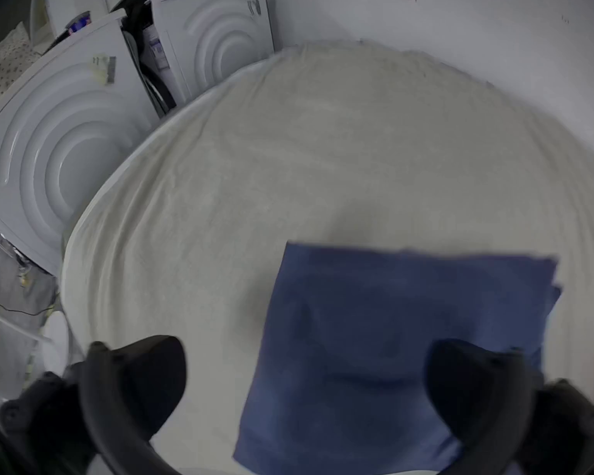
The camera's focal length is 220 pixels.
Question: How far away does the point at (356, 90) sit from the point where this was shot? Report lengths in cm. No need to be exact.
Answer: 35 cm.

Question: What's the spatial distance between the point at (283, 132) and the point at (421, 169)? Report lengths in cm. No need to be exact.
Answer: 19 cm.

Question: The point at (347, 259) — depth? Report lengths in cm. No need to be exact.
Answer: 17 cm.

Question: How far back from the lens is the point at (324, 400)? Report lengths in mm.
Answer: 122 mm.

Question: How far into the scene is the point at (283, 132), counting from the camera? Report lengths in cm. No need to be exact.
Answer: 29 cm.

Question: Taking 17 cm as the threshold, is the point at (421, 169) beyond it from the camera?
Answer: Yes.

